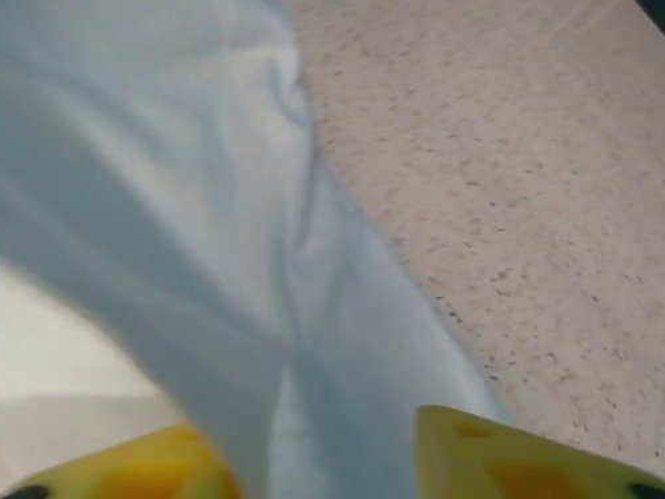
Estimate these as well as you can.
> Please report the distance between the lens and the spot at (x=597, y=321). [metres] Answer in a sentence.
The spot at (x=597, y=321) appears at a camera distance of 0.266 metres.
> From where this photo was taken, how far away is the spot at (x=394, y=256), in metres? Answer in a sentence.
The spot at (x=394, y=256) is at a depth of 0.224 metres.
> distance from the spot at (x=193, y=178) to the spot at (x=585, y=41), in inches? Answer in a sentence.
The segment joining the spot at (x=193, y=178) and the spot at (x=585, y=41) has a length of 12.8 inches.
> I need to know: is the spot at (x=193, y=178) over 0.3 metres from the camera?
Nope.
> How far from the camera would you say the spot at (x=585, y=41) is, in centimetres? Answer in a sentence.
In this image, the depth of the spot at (x=585, y=41) is roughly 37.6 centimetres.
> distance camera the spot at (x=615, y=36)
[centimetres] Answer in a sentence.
The distance between the lens and the spot at (x=615, y=36) is 40.2 centimetres.
